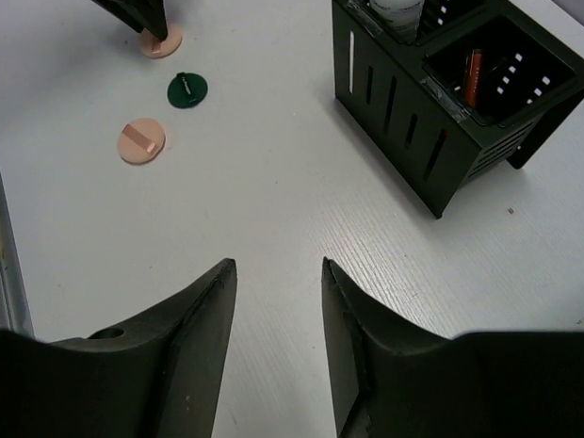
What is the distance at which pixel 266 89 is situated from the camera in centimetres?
45.5

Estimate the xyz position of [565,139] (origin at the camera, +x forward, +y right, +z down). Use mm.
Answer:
(380, 285, -83)

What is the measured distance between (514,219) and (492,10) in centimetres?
18.7

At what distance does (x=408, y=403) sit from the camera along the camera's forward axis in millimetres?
50

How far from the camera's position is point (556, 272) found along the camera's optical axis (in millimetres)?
333

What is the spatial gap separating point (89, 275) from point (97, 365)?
1.303 ft

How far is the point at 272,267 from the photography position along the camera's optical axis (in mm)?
369

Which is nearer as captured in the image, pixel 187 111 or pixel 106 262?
pixel 106 262

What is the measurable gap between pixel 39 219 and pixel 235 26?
1.139ft

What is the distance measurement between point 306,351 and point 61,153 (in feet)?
1.256

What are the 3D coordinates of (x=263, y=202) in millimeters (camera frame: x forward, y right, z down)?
(397, -31, -17)

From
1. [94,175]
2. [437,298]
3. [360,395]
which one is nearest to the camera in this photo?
[360,395]

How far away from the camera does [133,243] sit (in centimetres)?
39.8

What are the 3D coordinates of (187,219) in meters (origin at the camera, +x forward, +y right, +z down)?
(0.401, -0.113, 0.000)

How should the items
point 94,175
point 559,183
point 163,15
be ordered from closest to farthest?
point 559,183 → point 94,175 → point 163,15

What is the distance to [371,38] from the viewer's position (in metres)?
0.298

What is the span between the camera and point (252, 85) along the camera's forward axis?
46.0 cm

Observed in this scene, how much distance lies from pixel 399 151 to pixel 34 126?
0.461 metres

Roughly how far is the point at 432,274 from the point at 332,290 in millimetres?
264

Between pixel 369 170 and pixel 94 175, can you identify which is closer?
pixel 369 170

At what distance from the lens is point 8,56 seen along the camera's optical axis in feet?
1.762

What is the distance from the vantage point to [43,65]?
522mm

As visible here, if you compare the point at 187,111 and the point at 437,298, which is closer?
the point at 437,298
